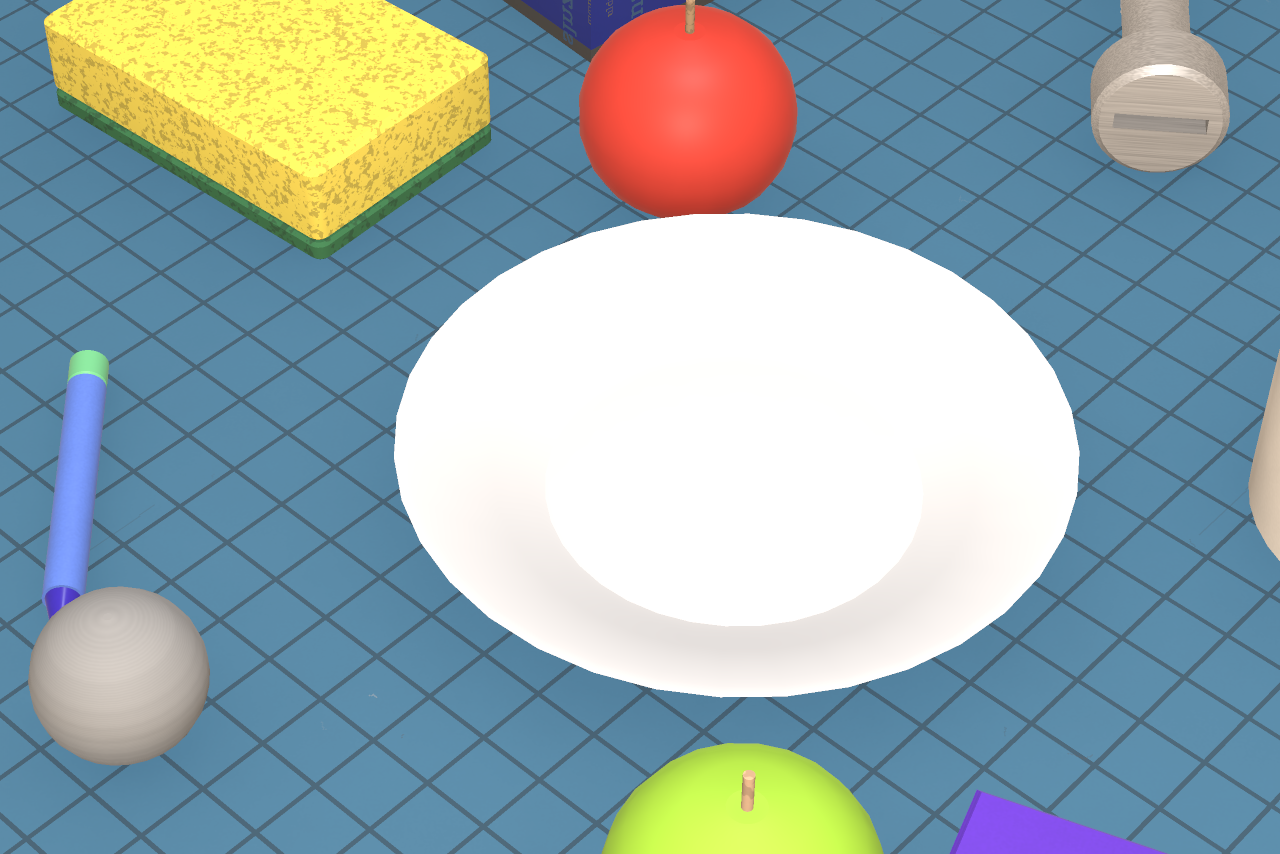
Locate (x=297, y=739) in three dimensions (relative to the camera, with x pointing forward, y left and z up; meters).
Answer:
(0.609, 0.078, -0.071)

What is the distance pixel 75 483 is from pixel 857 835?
0.23 meters

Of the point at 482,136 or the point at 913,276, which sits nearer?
the point at 913,276

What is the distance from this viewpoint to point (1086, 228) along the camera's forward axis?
73.9 cm

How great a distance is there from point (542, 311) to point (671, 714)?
0.13 metres

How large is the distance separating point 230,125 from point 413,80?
0.171 feet

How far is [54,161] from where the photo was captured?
29.79 inches

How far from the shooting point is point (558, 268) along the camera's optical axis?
2.281ft

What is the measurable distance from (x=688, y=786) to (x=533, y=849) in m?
0.07

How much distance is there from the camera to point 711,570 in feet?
2.10

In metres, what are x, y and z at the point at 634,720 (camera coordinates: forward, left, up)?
(0.613, 0.001, -0.068)

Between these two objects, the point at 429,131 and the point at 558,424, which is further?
the point at 429,131

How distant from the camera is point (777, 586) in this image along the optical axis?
63.8 cm

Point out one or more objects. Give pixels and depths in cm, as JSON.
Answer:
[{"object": "sponge", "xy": [278, 102], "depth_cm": 72.5}, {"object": "plate", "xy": [736, 455], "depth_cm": 66.9}]

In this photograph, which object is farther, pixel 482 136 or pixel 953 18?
pixel 953 18

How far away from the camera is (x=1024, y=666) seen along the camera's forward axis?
626 millimetres

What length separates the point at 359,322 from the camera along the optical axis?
70.9cm

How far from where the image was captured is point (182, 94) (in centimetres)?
72.8
